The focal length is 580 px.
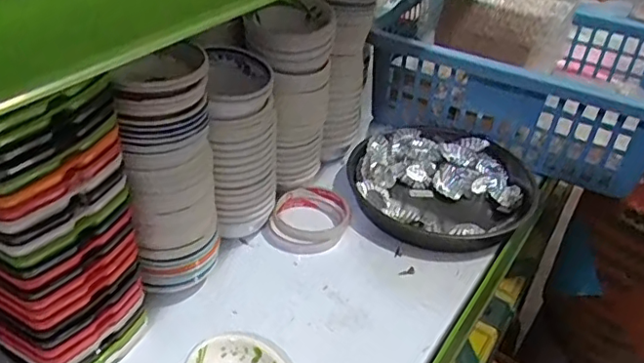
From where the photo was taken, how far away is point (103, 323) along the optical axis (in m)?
0.439

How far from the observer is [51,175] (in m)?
0.346

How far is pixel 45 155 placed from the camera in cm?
33.2

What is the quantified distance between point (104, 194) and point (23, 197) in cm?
6.5

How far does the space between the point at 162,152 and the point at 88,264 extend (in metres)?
0.097

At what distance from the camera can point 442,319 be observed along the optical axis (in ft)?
1.795

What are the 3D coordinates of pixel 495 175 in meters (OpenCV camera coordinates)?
(0.210, -0.008, 0.703)

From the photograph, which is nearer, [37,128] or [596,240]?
[37,128]

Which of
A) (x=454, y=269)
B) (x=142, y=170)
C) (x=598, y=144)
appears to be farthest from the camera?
(x=598, y=144)

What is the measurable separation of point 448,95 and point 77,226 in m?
0.510

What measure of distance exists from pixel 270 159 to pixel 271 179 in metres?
0.025

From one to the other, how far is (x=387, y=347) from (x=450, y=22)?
0.477 m

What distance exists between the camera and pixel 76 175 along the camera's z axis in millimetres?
364

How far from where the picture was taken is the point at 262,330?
52.2 cm

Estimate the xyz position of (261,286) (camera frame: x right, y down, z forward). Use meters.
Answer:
(-0.059, 0.101, 0.558)

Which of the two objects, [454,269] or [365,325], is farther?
[454,269]

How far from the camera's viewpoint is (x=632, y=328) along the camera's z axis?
0.758 meters

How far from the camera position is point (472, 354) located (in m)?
0.683

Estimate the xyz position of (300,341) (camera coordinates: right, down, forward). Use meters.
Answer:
(-0.020, 0.143, 0.518)

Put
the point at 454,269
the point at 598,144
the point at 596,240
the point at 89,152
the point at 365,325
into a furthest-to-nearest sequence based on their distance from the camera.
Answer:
the point at 596,240 > the point at 598,144 > the point at 454,269 > the point at 365,325 > the point at 89,152

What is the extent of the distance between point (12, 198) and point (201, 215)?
7.33 inches

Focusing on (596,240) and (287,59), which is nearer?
(287,59)

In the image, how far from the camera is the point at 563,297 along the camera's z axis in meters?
0.829
